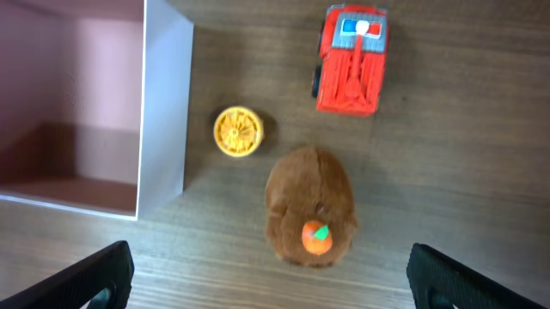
If this image loads line by line from the bottom up, which of the yellow disc or the red toy truck appears on screen first? Return JSON.
=> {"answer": "the yellow disc"}
Between the yellow disc and the red toy truck, which would max() with key set to pixel x return, the red toy truck or the yellow disc? Return JSON.
=> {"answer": "the red toy truck"}
When the red toy truck and the yellow disc are slid together sideways, which edge of the red toy truck makes contact, right or left? Return JSON.
=> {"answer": "left"}
If this image were a map with north pointing up, which of the brown plush or the yellow disc would lie further north? Return JSON.
=> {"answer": "the yellow disc"}
